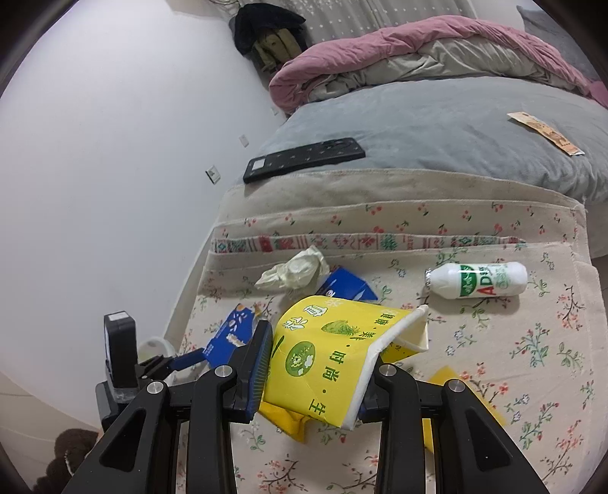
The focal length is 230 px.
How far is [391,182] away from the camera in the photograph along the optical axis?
0.744ft

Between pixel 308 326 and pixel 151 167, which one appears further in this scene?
pixel 151 167

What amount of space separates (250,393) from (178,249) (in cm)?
98.2

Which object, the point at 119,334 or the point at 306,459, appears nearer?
the point at 119,334

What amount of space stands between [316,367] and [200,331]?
31.7cm

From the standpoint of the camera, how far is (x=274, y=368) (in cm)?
9.7

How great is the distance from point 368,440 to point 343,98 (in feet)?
2.77

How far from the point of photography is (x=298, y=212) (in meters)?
0.27

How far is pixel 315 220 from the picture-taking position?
10.31 inches

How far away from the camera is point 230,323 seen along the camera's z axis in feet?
0.94

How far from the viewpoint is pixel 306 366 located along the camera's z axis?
86mm

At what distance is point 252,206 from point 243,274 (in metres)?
0.10

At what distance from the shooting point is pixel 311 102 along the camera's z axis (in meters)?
0.73

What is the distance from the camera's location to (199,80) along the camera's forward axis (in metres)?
1.04

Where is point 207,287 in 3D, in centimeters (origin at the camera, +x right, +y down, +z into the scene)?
(-16.9, 3.4, 37.7)

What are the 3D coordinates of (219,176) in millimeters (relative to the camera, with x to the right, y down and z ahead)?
(-488, -510, 1188)

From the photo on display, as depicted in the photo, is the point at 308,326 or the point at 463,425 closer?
the point at 463,425

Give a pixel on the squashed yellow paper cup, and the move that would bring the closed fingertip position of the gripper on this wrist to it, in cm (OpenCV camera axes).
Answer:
(334, 361), offset (1.0, -0.2, -4.9)
